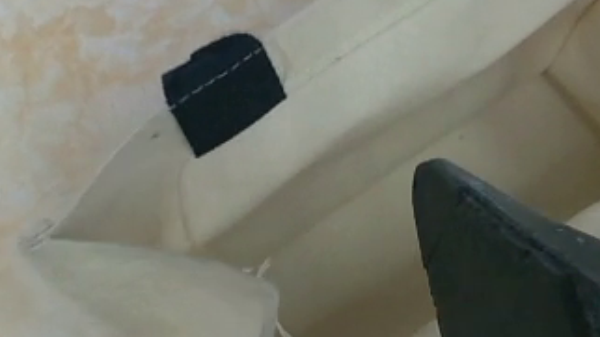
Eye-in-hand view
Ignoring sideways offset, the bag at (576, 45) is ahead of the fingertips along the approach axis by 0.222 m.
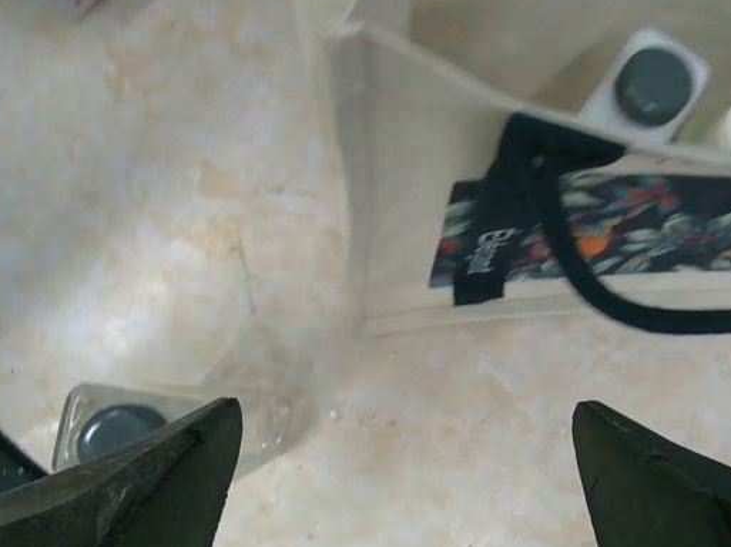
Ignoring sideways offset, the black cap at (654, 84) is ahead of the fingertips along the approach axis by 0.177 m.
